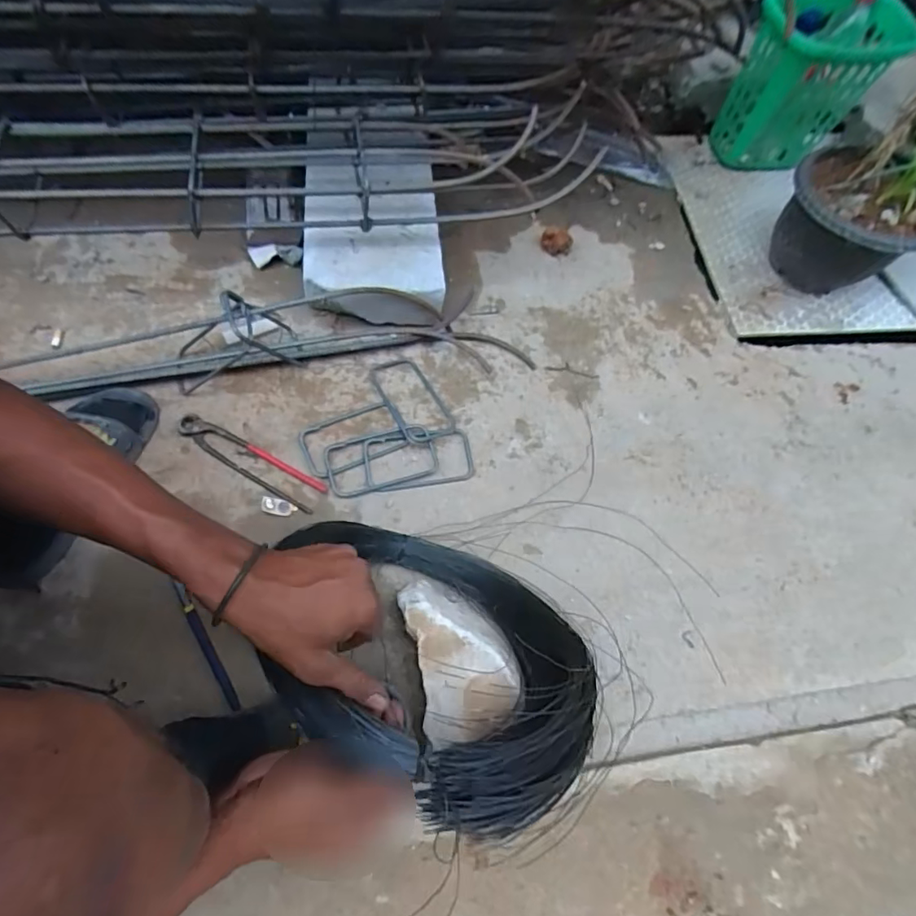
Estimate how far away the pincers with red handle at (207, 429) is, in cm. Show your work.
Opposite edges: (184, 416), (323, 493)
Real size ≈ 20.9 cm
Size in pixels = √((323 − 184)² + (493 − 416)²) = 159 px
Focal length ≈ 520 px
Depth = focal length × real size ÷ size in pixels = 520 × 20.9 ÷ 159 = 68.4 cm
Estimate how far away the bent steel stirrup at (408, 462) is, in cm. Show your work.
Opposite edges: (326, 471), (470, 448)
Real size ≈ 19.5 cm
Size in pixels = √((470 − 326)² + (471 − 448)²) = 146 px
Depth = focal length × real size ÷ size in pixels = 520 × 19.5 ÷ 146 = 69.5 cm
